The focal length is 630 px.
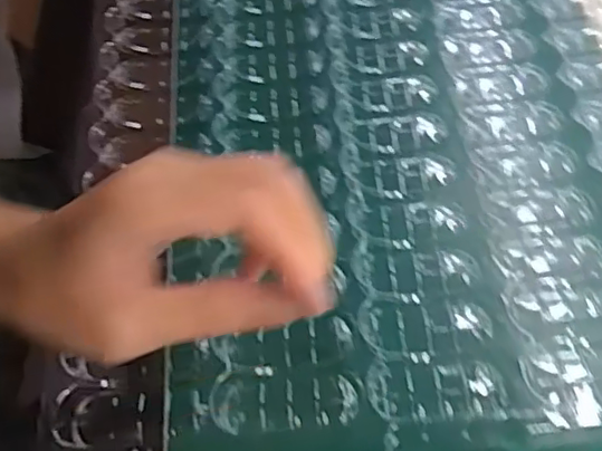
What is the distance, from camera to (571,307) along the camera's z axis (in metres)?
0.35

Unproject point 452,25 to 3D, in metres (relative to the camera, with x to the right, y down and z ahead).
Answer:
(0.110, -0.144, 0.431)

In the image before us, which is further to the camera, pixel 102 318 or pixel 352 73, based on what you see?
pixel 352 73

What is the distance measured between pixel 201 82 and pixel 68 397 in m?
0.21

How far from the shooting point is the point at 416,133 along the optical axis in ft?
1.32

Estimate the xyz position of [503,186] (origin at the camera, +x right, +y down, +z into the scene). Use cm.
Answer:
(12.4, -2.5, 38.4)

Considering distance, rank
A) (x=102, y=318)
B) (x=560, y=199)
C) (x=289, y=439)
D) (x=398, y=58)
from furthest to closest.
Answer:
(x=398, y=58) → (x=560, y=199) → (x=289, y=439) → (x=102, y=318)

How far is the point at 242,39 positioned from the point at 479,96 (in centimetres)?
17.0

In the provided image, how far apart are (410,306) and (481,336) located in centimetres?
4.0

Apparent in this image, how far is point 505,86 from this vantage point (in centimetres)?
41.1

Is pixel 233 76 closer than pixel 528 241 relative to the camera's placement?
No

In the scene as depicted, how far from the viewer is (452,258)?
0.37 metres

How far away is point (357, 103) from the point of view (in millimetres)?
407

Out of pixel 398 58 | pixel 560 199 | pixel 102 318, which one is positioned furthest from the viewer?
pixel 398 58

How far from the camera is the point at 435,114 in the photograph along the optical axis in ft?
1.34

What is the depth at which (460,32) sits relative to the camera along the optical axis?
429 mm

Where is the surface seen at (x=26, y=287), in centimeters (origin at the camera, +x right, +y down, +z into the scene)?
(-10.1, 2.1, 24.3)

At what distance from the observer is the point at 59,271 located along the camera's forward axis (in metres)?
0.23

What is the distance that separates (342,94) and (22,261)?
0.759ft

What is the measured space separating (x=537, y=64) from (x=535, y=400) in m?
0.22

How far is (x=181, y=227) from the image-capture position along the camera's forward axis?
22.3cm

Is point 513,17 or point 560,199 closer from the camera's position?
point 560,199

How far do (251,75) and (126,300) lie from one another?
0.762 feet
